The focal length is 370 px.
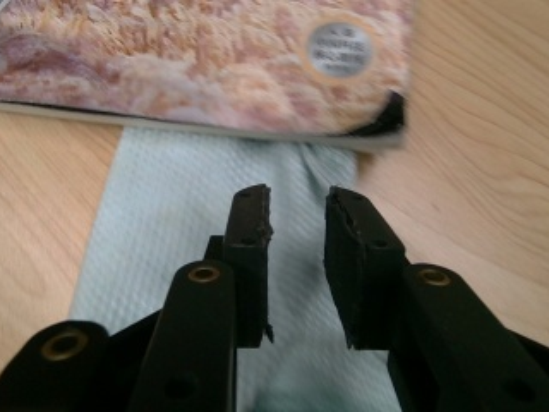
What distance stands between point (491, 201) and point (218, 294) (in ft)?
0.414

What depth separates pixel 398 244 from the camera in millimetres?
78

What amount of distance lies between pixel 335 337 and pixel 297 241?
36mm

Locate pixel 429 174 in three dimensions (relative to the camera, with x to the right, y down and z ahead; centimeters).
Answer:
(6.1, -1.3, 14.8)

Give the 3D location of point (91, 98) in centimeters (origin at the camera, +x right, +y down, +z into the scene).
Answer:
(-6.4, -3.7, 12.8)

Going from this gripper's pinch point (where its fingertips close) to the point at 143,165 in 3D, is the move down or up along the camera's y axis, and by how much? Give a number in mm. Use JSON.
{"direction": "up", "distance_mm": 24}

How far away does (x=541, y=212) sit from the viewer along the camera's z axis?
14.9cm

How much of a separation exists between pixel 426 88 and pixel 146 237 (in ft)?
0.416

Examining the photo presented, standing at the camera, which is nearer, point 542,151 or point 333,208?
point 333,208

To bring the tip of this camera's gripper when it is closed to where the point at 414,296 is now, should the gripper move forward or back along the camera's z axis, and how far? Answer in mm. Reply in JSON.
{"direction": "back", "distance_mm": 44}

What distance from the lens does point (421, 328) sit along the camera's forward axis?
2.53 inches

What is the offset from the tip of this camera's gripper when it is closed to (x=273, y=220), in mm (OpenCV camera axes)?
(-7, -3, 25)

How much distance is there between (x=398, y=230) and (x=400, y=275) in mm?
71

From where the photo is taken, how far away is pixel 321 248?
0.137 m

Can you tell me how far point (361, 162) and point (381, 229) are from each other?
0.068 meters

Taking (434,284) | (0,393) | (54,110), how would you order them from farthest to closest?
(54,110) → (434,284) → (0,393)

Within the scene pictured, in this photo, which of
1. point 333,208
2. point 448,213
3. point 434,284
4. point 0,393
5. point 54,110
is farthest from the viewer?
point 448,213

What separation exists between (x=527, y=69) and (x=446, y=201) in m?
0.071

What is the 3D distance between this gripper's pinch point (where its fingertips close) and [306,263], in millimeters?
27

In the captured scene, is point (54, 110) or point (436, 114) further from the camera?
point (436, 114)

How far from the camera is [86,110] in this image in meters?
0.126

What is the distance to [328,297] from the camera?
133mm

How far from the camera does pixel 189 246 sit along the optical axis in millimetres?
133

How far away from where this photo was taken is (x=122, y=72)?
0.131m

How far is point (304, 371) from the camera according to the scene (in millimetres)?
127

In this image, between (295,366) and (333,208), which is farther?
(295,366)

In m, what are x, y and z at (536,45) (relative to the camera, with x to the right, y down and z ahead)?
(0.113, -0.070, 0.163)
